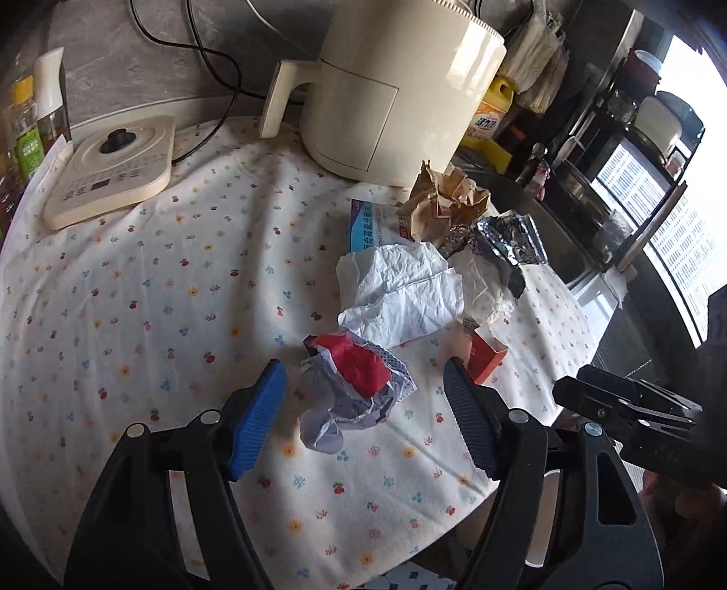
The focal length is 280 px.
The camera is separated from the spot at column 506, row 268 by 24.6 centimetres.
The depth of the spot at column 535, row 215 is 59.3 centimetres.
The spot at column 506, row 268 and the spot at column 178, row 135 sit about 45.1 centimetres from each other.
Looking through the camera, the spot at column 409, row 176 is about 34.0 centimetres away.
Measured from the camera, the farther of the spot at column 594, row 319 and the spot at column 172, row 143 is the spot at column 594, row 319.
